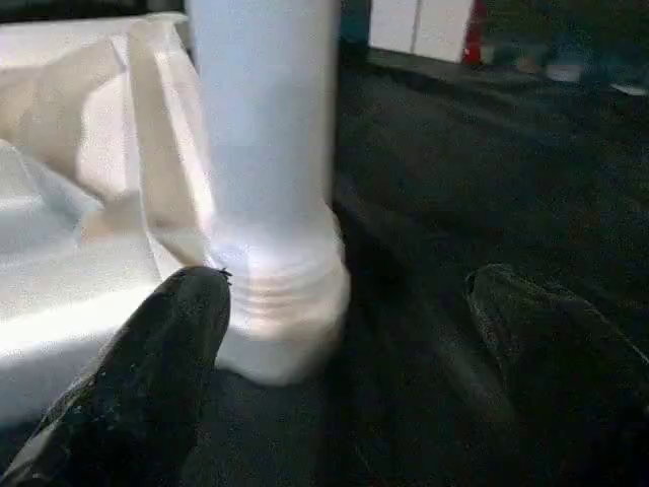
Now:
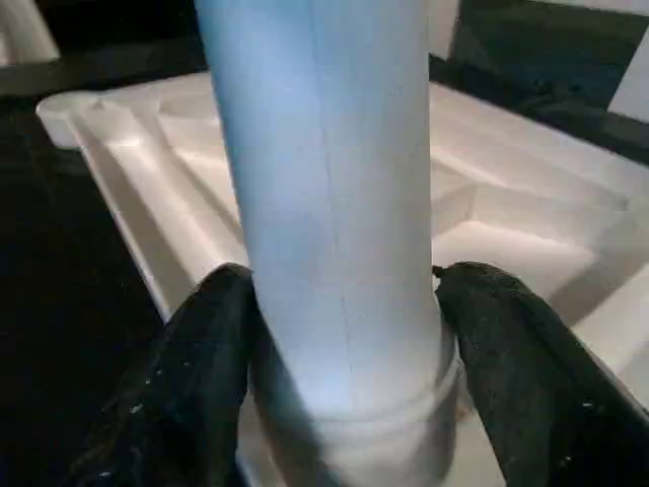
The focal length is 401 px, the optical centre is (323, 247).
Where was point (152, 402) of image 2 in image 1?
on the gripper
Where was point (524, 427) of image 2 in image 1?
on the gripper
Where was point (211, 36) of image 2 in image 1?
out of view
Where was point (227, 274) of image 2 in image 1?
on the gripper
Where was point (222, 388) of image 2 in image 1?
on the gripper
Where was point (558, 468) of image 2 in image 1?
on the gripper
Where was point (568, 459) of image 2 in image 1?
on the gripper
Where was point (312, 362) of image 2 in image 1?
out of view
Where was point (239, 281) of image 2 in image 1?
on the gripper
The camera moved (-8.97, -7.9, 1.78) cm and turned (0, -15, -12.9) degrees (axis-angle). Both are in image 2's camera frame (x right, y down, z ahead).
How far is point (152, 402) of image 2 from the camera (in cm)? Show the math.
In image 1: it moves with the camera, so can't triangulate
Estimated depth ≈ 6.0 cm
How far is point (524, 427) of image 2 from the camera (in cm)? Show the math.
In image 1: it moves with the camera, so can't triangulate
Estimated depth ≈ 6.9 cm
